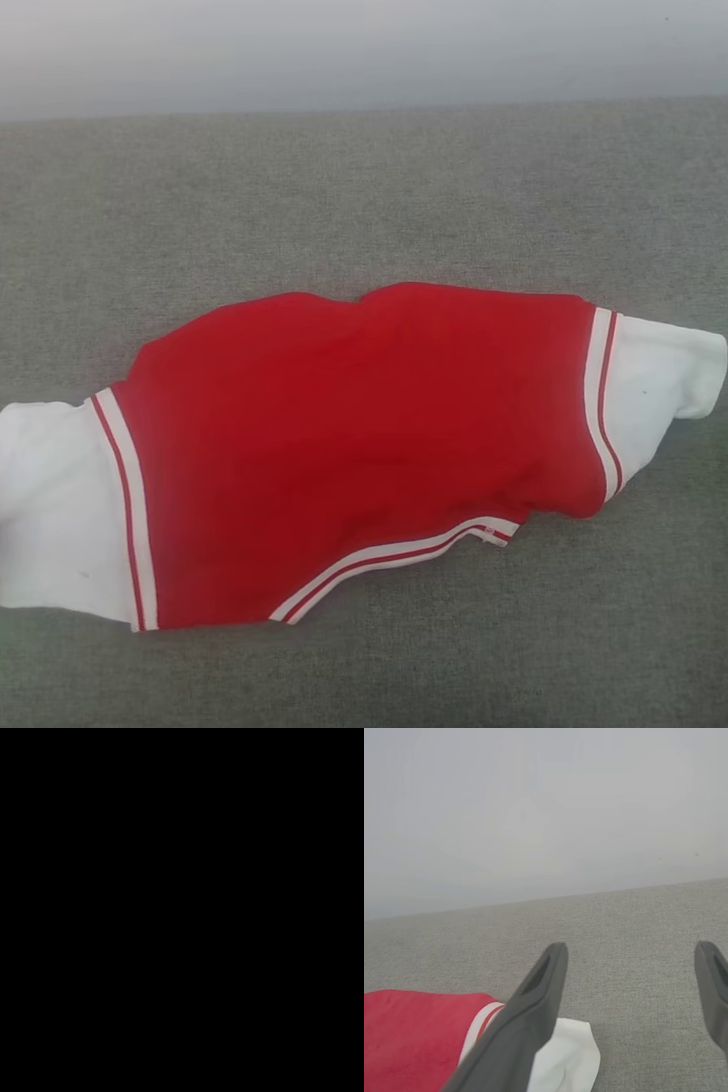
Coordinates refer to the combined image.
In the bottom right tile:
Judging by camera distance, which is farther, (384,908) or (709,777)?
(384,908)

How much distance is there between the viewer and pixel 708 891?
35.8cm

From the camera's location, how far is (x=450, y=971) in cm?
37.6

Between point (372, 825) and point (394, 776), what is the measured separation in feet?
0.351

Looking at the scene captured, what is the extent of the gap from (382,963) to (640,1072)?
0.335 metres

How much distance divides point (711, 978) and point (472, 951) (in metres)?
0.339

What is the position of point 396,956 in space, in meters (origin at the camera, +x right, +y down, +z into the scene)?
(-0.175, 0.056, 0.434)

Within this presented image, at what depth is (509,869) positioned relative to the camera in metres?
0.615

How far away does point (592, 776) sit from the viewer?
47.7cm

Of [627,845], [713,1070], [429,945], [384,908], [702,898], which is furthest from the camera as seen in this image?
[384,908]

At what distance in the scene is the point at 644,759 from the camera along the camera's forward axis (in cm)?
44.5

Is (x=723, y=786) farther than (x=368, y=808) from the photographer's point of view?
No

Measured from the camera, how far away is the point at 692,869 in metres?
0.541

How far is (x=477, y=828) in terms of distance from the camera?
57.2 cm

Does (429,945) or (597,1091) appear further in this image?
(429,945)

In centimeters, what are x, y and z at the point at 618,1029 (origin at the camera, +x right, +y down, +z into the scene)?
(5.9, 9.8, 25.5)

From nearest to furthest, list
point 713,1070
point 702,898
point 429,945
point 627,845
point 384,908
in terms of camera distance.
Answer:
point 713,1070 < point 702,898 < point 429,945 < point 627,845 < point 384,908

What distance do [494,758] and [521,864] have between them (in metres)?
0.185

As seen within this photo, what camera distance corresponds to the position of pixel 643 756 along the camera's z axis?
443mm

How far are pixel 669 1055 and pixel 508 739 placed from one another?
17.94 inches

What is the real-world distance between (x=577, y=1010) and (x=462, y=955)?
169 mm

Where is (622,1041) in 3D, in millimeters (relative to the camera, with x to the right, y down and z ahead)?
(60, 104, 247)

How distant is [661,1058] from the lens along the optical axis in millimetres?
227
